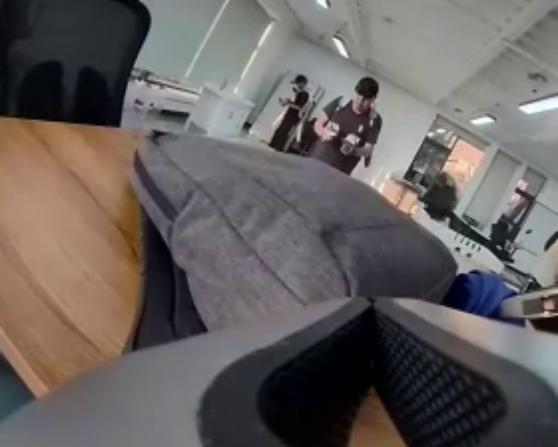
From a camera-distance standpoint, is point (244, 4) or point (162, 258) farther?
point (244, 4)

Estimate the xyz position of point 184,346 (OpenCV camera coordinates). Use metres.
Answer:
(-0.027, 0.035, 0.089)

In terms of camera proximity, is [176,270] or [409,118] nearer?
[176,270]

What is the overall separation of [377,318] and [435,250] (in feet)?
0.794

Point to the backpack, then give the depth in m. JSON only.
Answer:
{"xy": [274, 226], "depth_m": 0.227}

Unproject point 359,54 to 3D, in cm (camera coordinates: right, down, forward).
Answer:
(125.1, -279.9, 436.5)

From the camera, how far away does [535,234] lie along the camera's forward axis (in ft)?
12.062

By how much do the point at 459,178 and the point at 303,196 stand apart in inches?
188.00

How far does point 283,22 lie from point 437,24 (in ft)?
9.686

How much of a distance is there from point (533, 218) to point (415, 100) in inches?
107.46

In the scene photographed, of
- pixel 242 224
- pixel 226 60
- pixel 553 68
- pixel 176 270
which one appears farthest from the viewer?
pixel 226 60

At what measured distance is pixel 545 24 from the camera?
1.454 metres

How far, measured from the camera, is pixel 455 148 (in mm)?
4030

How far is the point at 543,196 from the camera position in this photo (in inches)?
142.84

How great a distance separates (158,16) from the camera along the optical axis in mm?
3494

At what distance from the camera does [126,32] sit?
2.731 ft

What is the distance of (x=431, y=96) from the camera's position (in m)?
4.137

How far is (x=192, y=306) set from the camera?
274 mm
